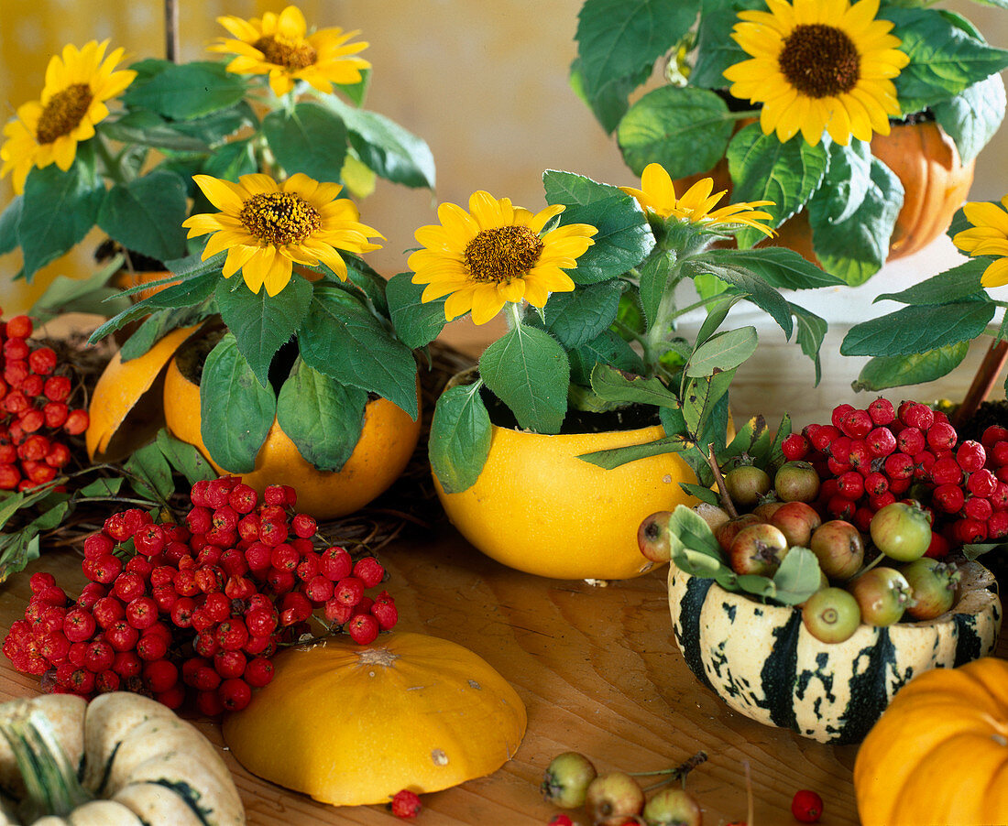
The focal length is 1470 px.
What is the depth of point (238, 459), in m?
0.661
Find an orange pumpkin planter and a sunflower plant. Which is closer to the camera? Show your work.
Orange pumpkin planter: at (917, 179), depth ~ 78.6 cm
Sunflower plant: at (597, 312), depth ~ 61.7 cm
Comparison: 61.7 < 78.6
Closer to the camera: sunflower plant
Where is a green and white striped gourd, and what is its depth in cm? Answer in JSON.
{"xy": [816, 668], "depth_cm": 53.1}
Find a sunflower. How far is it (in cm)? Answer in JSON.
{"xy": [279, 227], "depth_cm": 63.6}
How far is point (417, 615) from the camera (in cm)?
66.2
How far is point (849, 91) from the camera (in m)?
0.705
